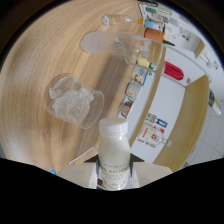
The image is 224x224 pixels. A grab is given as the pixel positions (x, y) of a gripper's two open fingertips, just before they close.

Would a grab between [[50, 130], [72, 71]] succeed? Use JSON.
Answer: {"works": false, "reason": "slips"}

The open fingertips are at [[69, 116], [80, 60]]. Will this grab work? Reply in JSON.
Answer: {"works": false, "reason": "finger_hits_object"}

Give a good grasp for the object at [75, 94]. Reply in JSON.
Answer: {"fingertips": [[66, 126], [89, 78]]}

